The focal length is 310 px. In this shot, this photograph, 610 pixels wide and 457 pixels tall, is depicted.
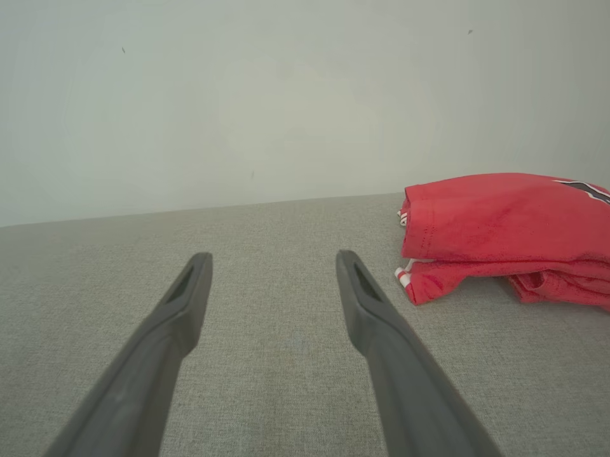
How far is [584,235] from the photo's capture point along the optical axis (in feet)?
0.77

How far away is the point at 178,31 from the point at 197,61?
0.05m

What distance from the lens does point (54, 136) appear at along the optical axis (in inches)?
23.23

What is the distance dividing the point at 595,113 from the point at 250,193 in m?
0.64

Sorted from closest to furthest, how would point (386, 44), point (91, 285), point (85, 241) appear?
1. point (91, 285)
2. point (85, 241)
3. point (386, 44)

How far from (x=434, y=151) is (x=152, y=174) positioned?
55.0cm

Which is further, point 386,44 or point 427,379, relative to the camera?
point 386,44

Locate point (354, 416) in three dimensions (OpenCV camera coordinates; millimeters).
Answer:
(30, 115, 184)

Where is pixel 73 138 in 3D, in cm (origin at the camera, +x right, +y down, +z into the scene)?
(-45.7, -18.0, 59.2)

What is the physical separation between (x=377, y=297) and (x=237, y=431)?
151 millimetres

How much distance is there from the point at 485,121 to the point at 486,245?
431 millimetres

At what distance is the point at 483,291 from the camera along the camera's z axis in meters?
0.27

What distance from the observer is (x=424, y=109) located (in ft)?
1.87

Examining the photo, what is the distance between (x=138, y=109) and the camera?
1.875 ft

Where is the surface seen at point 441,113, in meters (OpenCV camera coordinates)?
(0.236, -0.200, 0.575)

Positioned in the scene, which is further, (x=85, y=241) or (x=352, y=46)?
(x=352, y=46)

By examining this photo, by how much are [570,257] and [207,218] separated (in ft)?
1.29

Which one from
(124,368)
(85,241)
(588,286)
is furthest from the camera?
(85,241)

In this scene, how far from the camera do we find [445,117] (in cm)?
57.8

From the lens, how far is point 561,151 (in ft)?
1.97

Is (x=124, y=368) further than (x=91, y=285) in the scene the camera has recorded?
No

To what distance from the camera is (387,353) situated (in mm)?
72

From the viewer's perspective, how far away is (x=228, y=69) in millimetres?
544
